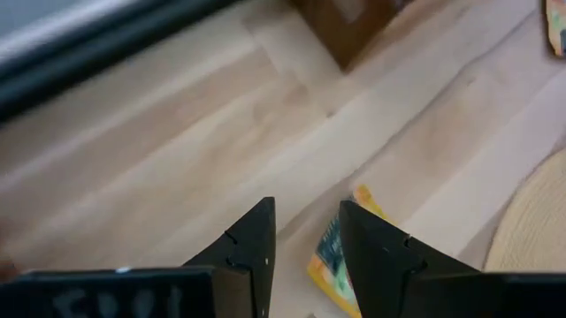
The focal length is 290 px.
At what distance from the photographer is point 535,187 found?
22.1 centimetres

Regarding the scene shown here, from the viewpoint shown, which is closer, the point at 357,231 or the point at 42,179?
the point at 357,231

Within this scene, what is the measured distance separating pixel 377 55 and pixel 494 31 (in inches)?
4.74

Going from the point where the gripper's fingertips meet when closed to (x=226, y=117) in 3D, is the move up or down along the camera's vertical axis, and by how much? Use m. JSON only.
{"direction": "up", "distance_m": 0.046}

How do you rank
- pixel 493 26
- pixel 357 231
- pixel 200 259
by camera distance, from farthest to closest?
pixel 493 26 → pixel 357 231 → pixel 200 259

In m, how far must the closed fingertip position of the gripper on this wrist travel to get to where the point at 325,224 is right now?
0.073

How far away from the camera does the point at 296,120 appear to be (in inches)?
7.30

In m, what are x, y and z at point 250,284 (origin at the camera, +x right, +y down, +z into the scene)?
(-0.008, 0.027, 0.062)

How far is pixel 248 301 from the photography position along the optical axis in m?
0.060

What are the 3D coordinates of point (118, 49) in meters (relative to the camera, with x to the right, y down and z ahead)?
(-0.093, -0.063, 0.159)

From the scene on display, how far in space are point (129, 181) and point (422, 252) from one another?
5.84 inches

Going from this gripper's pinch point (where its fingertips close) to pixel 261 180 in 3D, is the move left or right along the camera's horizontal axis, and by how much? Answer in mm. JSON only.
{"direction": "left", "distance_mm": 25}

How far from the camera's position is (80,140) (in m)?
0.154

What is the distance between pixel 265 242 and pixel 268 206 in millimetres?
20

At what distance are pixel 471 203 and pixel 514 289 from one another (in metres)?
0.201

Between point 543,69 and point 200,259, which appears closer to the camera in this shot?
point 200,259

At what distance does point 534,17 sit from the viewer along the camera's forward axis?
255mm

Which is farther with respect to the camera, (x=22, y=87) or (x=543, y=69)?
(x=543, y=69)

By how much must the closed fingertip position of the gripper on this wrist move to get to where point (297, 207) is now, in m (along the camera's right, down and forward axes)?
(-0.003, 0.009, 0.067)

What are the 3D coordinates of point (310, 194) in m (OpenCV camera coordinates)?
(0.016, 0.021, 0.179)

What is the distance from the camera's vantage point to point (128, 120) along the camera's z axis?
16.2 cm

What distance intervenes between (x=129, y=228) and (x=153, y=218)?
0.013 metres

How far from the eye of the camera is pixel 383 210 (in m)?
0.190

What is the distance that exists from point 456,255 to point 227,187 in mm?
163

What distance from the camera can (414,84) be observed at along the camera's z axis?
21.2 centimetres

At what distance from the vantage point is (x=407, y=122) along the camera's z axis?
20.5 cm

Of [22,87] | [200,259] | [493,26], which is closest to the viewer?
[200,259]
